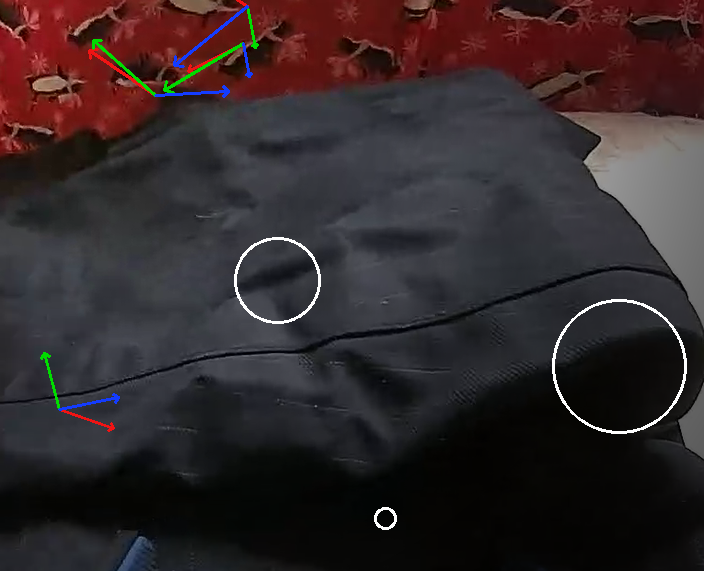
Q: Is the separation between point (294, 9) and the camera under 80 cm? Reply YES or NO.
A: YES
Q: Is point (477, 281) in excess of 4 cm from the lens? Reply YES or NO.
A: YES
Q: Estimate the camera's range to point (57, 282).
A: I'd say 17.9 cm.
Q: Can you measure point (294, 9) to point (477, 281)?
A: Looks like 29.7 cm.
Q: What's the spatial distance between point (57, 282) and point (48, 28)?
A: That's roughly 29.5 cm.
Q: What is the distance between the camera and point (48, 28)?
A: About 35.5 cm from the camera.
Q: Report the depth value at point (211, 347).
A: 12.7 cm or so.
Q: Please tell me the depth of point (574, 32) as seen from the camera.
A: Somewhere near 31.5 cm.
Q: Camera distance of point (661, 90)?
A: Close to 32.1 cm.
